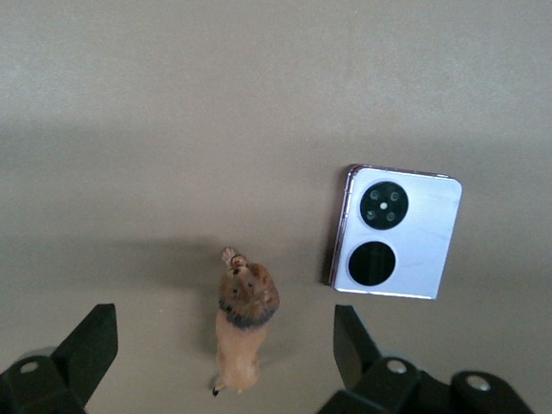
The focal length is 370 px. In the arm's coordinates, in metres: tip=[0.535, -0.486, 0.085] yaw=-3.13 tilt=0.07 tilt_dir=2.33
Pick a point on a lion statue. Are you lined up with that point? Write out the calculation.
Lion statue: pixel (244, 323)
Going straight down, the gripper lands at: (226, 305)
Gap right in the image ≈ 0.009 m
Gap up in the image ≈ -0.007 m
Image right, in the arm's axes = (cos(yaw), sin(yaw)) = (cos(-3.13), sin(-3.13)) = (-1.000, -0.012)
Image up, in the arm's axes = (-sin(yaw), cos(yaw)) = (0.012, -1.000)
Move = gap right × image right + gap up × image up = 0.009 × (-1.000, -0.012) + (-0.007) × (0.012, -1.000) = (-0.009, 0.007) m
Target = tip + move = (0.535, -0.486) + (-0.009, 0.007) = (0.526, -0.479) m
Distance to move = √((-0.009)² + 0.007²) = 0.011 m
Lined up (within 0.02 m)? 0.011 < 0.02, so yes
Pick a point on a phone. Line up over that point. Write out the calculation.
Phone: pixel (397, 233)
Going straight down, the gripper lands at: (226, 305)
Gap right in the image ≈ 0.110 m
Gap up in the image ≈ 0.021 m
Image right, in the arm's axes = (cos(yaw), sin(yaw)) = (cos(-3.13), sin(-3.13)) = (-1.000, -0.012)
Image up, in the arm's axes = (-sin(yaw), cos(yaw)) = (0.012, -1.000)
Move = gap right × image right + gap up × image up = 0.110 × (-1.000, -0.012) + 0.021 × (0.012, -1.000) = (-0.110, -0.022) m
Target = tip + move = (0.535, -0.486) + (-0.110, -0.022) = (0.425, -0.508) m
Distance to move = √((-0.110)² + (-0.022)²) = 0.112 m
Lined up before the move (within 0.02 m)? 0.112 ≥ 0.02, so no
